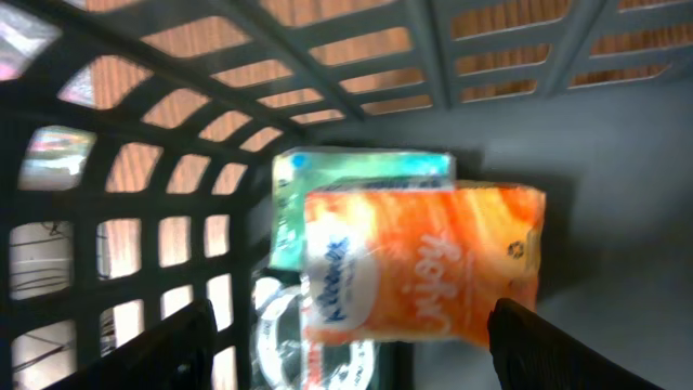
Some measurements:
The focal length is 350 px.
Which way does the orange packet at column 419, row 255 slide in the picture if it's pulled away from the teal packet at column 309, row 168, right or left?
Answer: Right
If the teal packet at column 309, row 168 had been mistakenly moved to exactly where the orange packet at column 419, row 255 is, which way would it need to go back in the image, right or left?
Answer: Left
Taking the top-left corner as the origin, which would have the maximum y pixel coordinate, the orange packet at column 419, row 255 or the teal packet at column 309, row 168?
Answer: The orange packet
